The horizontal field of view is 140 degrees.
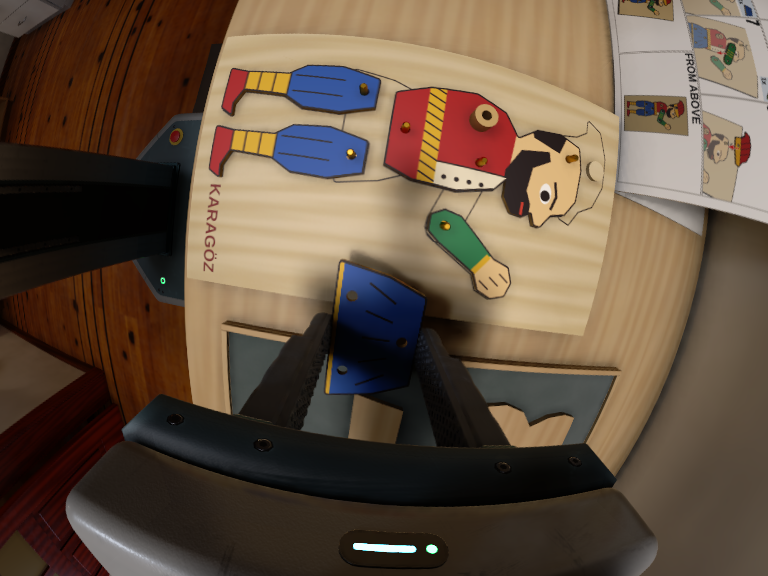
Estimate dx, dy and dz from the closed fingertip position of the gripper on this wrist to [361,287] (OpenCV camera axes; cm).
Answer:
(-0.7, -3.3, -1.2)

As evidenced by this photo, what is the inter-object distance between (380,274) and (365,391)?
82 mm

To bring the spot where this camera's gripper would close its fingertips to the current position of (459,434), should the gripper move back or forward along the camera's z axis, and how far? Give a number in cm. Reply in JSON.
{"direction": "back", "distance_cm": 10.5}

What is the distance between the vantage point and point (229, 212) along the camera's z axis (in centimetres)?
22.8

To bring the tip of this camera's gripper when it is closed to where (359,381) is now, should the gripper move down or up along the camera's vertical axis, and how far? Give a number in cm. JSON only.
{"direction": "down", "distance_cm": 3.1}

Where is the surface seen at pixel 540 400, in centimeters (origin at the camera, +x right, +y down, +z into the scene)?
(16.2, 11.6, 28.4)

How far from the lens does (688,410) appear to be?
252 mm

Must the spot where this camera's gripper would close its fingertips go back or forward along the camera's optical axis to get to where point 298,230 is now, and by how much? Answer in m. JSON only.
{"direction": "forward", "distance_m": 0.028}

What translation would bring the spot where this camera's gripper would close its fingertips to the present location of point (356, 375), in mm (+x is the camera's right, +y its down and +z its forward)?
(-12, 26, 1)

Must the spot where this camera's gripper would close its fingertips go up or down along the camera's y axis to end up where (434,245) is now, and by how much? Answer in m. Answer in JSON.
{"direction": "up", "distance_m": 0.066}

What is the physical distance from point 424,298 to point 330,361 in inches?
2.94

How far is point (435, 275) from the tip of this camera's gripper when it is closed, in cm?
7.4

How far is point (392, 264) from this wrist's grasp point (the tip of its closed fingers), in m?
0.064

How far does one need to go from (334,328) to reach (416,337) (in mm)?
53

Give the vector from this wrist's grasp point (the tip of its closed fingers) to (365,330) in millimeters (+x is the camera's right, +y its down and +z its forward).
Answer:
(-5, -6, -6)

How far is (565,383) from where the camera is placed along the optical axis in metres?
0.281

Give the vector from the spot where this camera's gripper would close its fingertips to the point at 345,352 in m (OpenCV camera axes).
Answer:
(-0.019, 0.009, -0.003)

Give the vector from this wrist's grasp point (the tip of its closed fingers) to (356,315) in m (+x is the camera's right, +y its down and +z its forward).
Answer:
(-0.011, -0.016, -0.008)

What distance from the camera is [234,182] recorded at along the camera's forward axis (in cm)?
22.3

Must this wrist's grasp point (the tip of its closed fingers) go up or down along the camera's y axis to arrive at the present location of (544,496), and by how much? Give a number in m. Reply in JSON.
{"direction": "down", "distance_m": 0.017}
